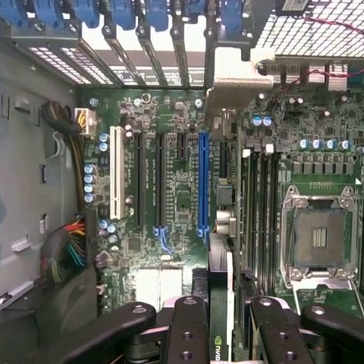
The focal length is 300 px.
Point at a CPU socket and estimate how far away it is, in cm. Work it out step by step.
Position in the image: (318, 236)
Edges: (280, 236), (356, 236)
Size in the image = 356 - 280 = 76 px
Actual size ~ 7.7 cm
Depth = focal length * actual size / size in the image = 300 * 7.7 / 76 = 30.4 cm
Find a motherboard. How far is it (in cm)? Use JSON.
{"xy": [176, 220], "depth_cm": 29.2}
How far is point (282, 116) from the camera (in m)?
0.289
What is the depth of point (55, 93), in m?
0.245
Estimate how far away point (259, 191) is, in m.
0.291
